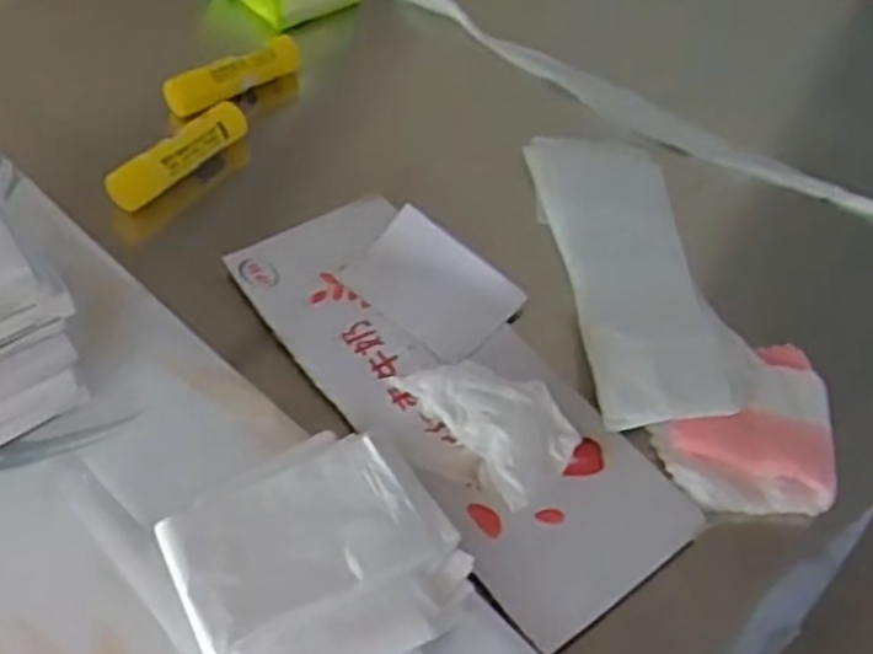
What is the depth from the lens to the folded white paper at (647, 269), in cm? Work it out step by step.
Edge pixels: (598, 141), (681, 419)
Real size across the view ≈ 20.4 cm
Apparent size = √((681 - 598)² + (419 - 141)²) = 290 px
Focal length ≈ 890 px
Distance = focal length · real size / apparent size = 890 · 20.4 / 290 = 62.6 cm
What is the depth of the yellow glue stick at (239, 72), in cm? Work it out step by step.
Edge pixels: (165, 103), (297, 47)
Real size across the view ≈ 11.5 cm
Apparent size = √((297 - 165)² + (103 - 47)²) = 143 px
Distance = focal length · real size / apparent size = 890 · 11.5 / 143 = 71.6 cm
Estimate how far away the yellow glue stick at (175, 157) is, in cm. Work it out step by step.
Edge pixels: (110, 199), (242, 111)
Real size across the view ≈ 11.6 cm
Apparent size = √((242 - 110)² + (199 - 111)²) = 159 px
Distance = focal length · real size / apparent size = 890 · 11.6 / 159 = 64.9 cm
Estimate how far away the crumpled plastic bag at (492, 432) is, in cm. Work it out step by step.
Edge pixels: (407, 375), (527, 505)
Real size across the view ≈ 10.5 cm
Apparent size = √((527 - 407)² + (505 - 375)²) = 177 px
Distance = focal length · real size / apparent size = 890 · 10.5 / 177 = 52.8 cm
